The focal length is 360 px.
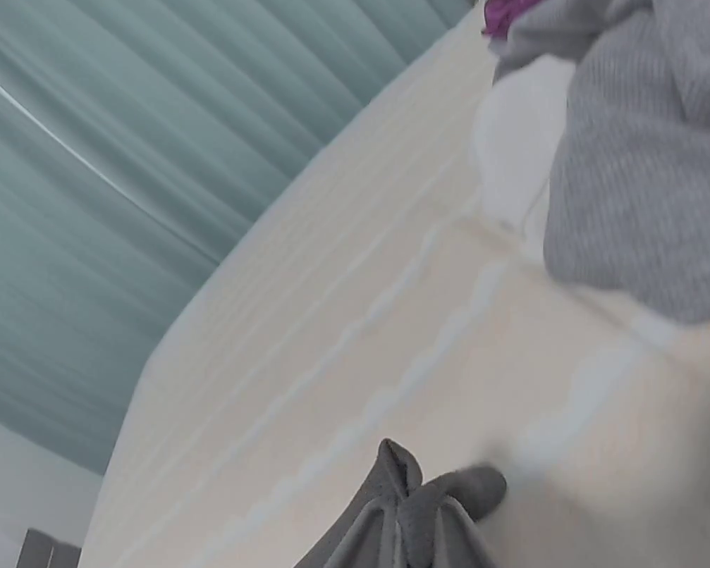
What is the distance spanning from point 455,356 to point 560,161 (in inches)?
3.85

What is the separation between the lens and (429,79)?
1.871 feet

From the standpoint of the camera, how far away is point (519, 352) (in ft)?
0.445

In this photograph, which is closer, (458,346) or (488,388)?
(488,388)

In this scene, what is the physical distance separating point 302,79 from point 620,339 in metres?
1.275

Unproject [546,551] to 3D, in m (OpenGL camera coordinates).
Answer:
(0.056, -0.081, -0.084)

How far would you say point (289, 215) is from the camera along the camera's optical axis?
2.260ft

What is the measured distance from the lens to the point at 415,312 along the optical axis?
0.205 meters

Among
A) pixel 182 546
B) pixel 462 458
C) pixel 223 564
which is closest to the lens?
pixel 462 458

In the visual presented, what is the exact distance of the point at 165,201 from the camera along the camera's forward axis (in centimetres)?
125.0

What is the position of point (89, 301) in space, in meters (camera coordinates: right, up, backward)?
(-1.115, -0.058, -1.371)

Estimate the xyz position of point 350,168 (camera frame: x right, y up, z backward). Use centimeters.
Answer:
(-0.8, 17.6, -54.7)

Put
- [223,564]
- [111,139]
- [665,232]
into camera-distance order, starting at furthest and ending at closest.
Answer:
[111,139], [223,564], [665,232]

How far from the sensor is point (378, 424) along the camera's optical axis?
173 mm

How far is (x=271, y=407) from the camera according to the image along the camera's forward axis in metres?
0.270

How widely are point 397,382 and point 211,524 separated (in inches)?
7.62

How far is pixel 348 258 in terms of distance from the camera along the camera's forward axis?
330 millimetres

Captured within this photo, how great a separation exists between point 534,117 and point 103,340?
5.897 ft

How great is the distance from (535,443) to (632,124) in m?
0.117

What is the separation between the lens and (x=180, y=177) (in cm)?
122.1

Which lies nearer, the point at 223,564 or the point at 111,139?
the point at 223,564

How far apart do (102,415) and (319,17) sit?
2.018 meters

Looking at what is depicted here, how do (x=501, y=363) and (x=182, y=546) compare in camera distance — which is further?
(x=182, y=546)
